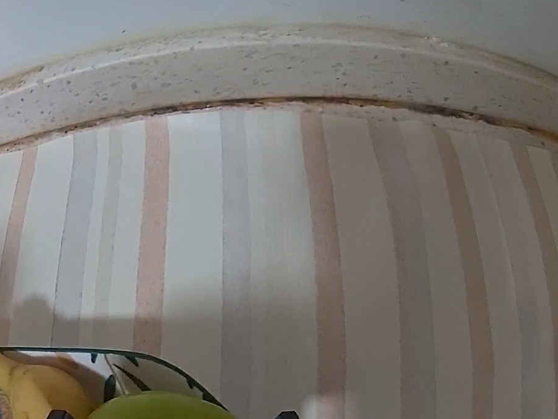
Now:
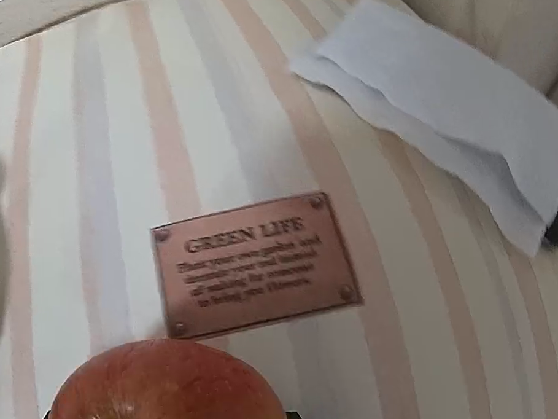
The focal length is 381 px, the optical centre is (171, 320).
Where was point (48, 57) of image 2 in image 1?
[345, 177]
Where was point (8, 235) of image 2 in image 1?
out of view
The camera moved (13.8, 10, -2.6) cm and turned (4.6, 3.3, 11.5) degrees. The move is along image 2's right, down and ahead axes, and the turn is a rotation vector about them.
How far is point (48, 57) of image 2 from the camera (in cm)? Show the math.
Same point in image 1: (345, 177)
Lens distortion: too large to triangulate
Depth ≈ 19.2 cm
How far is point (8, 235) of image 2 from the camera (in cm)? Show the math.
Same point in image 1: out of view, so can't triangulate
Depth ≈ 16.3 cm
